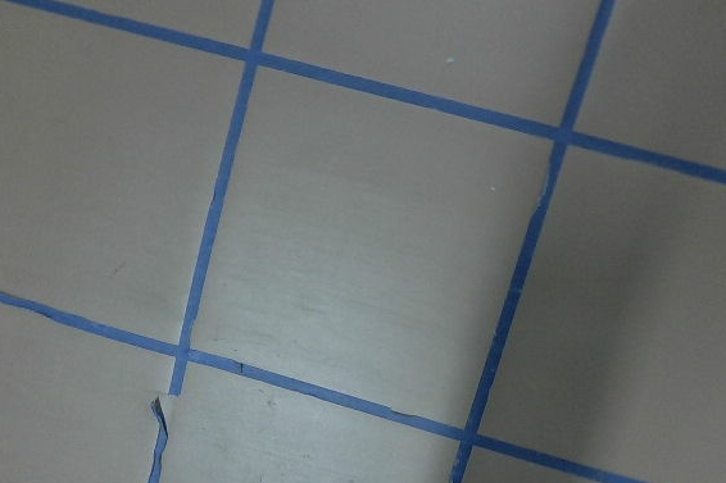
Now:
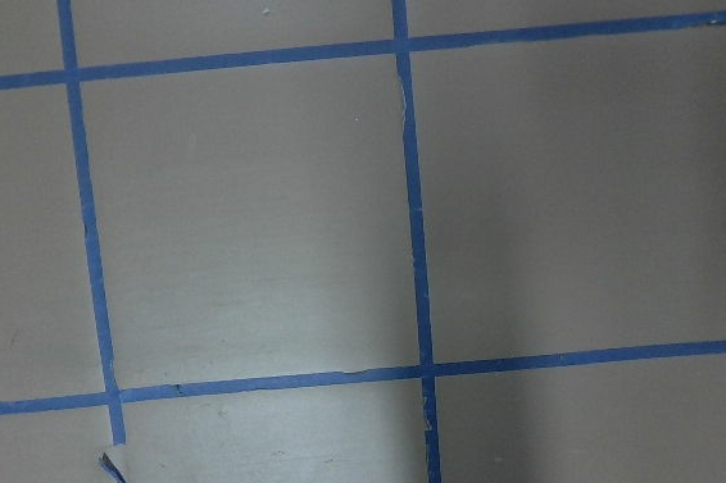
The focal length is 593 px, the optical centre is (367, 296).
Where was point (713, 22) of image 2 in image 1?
out of view
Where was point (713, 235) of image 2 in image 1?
out of view
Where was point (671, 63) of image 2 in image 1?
out of view
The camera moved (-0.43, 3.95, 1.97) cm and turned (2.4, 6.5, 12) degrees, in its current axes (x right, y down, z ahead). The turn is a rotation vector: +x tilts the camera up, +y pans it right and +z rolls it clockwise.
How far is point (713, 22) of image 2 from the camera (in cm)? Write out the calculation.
Same point in image 1: out of view, so can't triangulate
Depth by eye: about 42.3 cm
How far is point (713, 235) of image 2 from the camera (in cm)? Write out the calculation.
Same point in image 1: out of view, so can't triangulate
Depth by eye: about 44.0 cm
